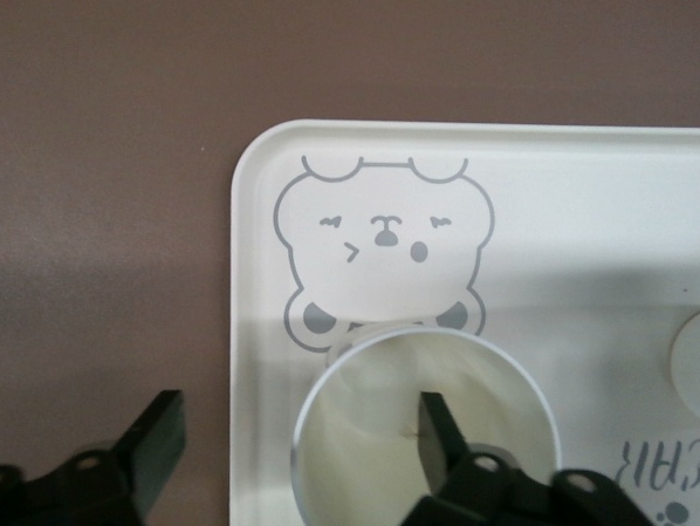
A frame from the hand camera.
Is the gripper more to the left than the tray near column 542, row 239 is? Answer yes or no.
Yes.

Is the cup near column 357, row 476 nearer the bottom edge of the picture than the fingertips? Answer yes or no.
Yes.

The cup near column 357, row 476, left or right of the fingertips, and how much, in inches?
For the cup near column 357, row 476: 1 in to the right.

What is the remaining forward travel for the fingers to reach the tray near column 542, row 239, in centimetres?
I'd say 6 cm.

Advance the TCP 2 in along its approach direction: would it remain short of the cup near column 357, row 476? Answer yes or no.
No.

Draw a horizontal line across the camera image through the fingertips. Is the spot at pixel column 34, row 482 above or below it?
In the camera image, the spot at pixel column 34, row 482 is below the fingertips.

